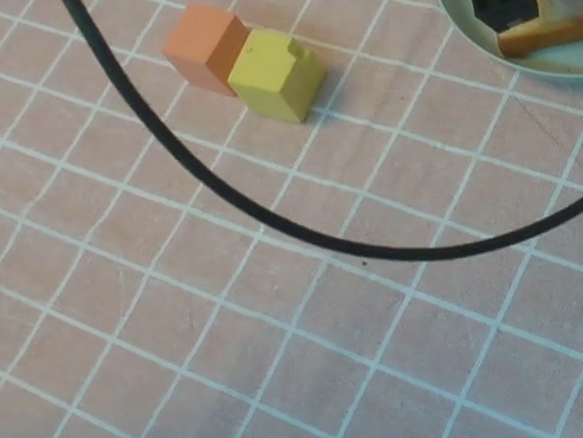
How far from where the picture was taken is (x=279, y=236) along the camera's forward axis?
1.915 ft

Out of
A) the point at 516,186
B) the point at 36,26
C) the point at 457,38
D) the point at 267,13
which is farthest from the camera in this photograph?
the point at 36,26

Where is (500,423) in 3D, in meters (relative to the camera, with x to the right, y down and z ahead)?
(0.096, 0.094, 0.489)

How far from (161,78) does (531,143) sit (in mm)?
242

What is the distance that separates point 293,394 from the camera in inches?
21.17

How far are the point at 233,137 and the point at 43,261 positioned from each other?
5.09 inches

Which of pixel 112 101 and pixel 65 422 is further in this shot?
pixel 112 101

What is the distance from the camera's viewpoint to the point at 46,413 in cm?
59.0

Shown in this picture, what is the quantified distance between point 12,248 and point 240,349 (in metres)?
0.171

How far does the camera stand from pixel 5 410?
1.970 feet

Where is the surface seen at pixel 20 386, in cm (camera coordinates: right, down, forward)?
(-14.4, 9.0, 60.4)

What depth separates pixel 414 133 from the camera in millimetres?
581

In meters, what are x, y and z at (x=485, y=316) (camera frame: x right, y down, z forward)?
(0.094, 0.048, 0.516)

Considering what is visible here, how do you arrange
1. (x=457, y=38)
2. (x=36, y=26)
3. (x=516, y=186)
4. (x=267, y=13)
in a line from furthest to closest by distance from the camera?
(x=36, y=26)
(x=267, y=13)
(x=457, y=38)
(x=516, y=186)

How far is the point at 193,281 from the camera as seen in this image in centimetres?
59.2

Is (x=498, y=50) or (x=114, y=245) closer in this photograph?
(x=498, y=50)

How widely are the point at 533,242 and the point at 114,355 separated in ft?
0.759

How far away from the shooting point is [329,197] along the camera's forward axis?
0.583 m

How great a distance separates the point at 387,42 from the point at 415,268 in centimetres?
14.7

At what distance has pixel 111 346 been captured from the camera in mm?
593

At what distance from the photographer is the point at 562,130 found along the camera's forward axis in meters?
0.545

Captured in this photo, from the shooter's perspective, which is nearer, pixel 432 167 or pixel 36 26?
pixel 432 167

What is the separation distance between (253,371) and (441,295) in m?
0.103
